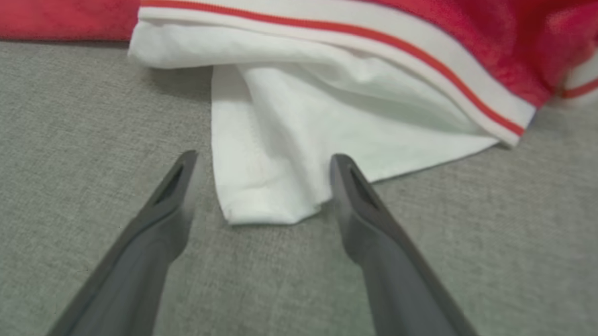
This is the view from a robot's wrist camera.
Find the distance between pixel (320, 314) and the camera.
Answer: 3.7 inches
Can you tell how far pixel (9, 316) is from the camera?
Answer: 3.7 inches
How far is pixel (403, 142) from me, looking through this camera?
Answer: 4.9 inches
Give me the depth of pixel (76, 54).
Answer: 6.4 inches
